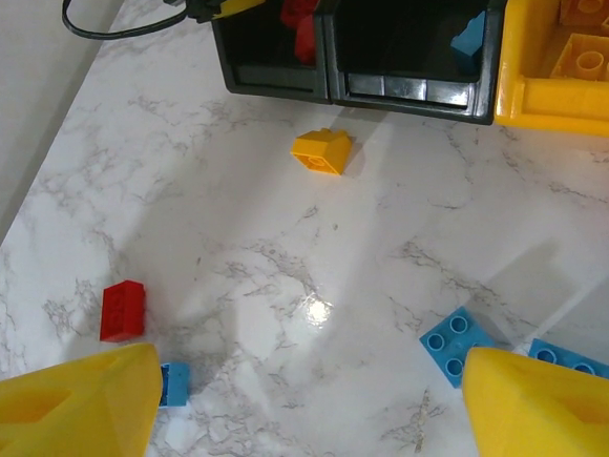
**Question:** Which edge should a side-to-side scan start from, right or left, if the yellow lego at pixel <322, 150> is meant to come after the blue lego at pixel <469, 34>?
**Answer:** right

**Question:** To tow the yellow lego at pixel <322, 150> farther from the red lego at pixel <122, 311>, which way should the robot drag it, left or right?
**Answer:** right

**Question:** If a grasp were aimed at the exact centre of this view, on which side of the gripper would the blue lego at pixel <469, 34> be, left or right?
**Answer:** right

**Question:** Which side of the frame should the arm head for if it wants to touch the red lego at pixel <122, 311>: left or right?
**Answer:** left

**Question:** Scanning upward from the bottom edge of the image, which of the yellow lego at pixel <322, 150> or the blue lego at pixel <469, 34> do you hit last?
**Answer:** the blue lego

